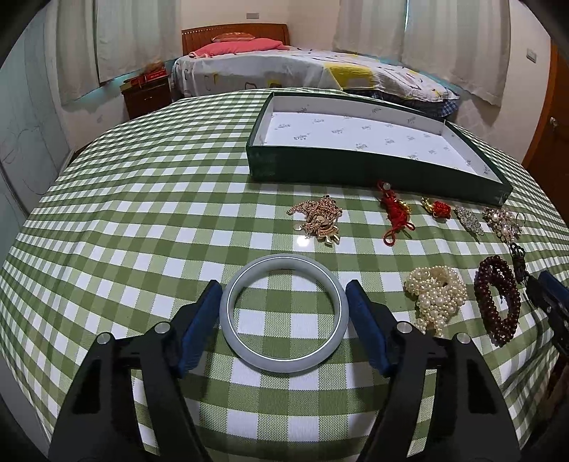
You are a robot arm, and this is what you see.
Does the gap between the lens and the spot at pixel (136, 279) exceed 0.3 metres? (Y/N) -> N.
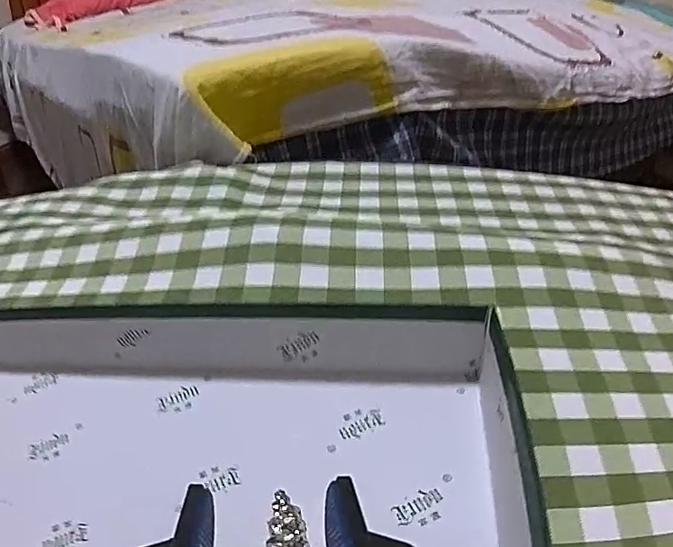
Does the gap between the lens and the spot at pixel (647, 427) exceed 0.09 metres? (Y/N) -> Y.
